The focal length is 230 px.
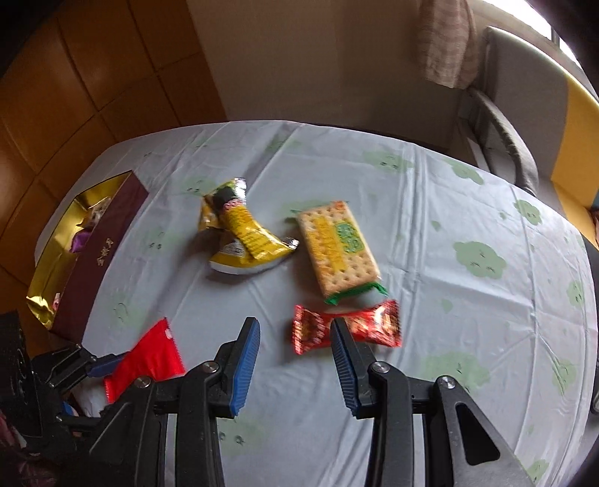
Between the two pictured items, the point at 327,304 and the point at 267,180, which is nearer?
the point at 327,304

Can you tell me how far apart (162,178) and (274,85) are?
3.663 feet

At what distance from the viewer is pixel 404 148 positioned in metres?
0.274

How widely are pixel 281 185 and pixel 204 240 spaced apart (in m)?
0.109

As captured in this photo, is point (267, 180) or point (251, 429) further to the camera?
point (267, 180)

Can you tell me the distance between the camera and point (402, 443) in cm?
4.2

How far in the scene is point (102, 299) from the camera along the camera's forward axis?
221mm

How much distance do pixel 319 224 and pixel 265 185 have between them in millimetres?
102

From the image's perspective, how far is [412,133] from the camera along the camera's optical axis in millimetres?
963

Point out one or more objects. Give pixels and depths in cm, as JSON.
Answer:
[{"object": "packet", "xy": [146, 360], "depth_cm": 15.5}, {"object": "cracker pack", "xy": [338, 245], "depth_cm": 18.9}, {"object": "crumpled yellow bag", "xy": [243, 234], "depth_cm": 18.8}, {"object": "small red candy bar", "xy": [371, 324], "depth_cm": 15.7}]

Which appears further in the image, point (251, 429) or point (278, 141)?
point (278, 141)

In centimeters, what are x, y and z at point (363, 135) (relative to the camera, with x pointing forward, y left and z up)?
(29.8, -10.4, 19.1)

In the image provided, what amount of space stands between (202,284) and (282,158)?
7.58 inches

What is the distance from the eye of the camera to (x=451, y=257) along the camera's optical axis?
0.187 metres

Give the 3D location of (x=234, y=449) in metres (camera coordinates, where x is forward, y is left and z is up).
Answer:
(0.129, 0.046, -0.145)

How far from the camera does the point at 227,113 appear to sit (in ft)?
4.304

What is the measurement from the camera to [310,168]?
0.883ft

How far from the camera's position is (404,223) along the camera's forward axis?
0.212 metres
